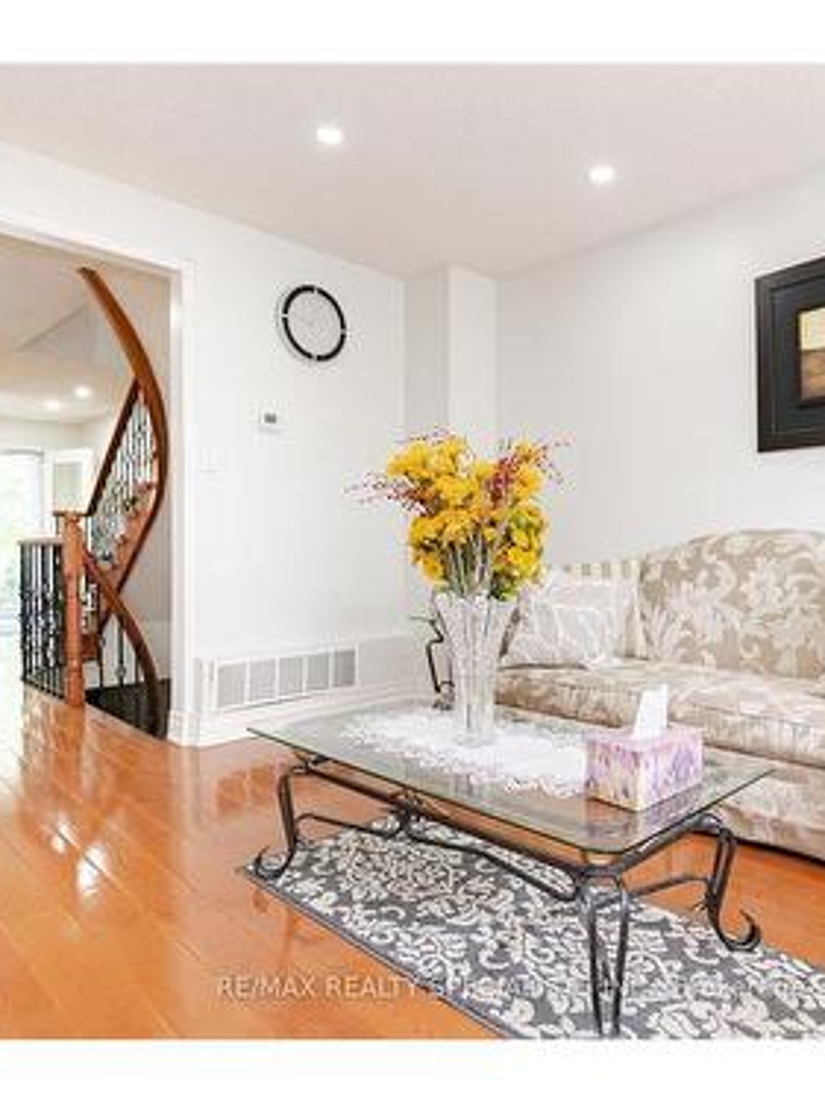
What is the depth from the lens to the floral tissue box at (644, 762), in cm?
160.2
